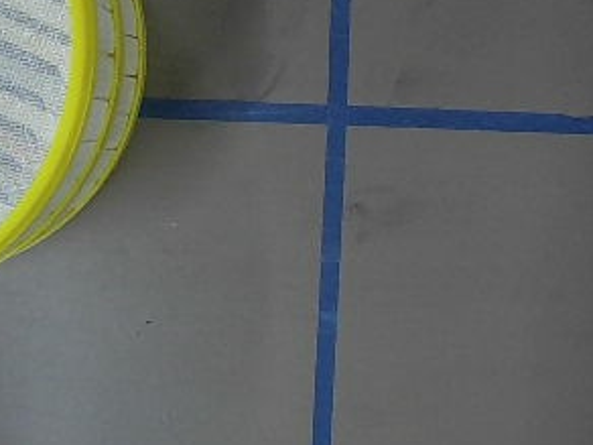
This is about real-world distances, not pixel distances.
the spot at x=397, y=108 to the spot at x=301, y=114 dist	4.8 centimeters
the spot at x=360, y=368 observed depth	48.6 centimeters
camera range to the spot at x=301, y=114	47.0 centimeters
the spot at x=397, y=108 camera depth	47.0 centimeters
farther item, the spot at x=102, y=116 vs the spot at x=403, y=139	the spot at x=403, y=139
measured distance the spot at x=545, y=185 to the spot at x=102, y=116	22.8 centimeters
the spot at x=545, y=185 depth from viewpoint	47.5 centimeters
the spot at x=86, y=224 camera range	47.7 centimeters
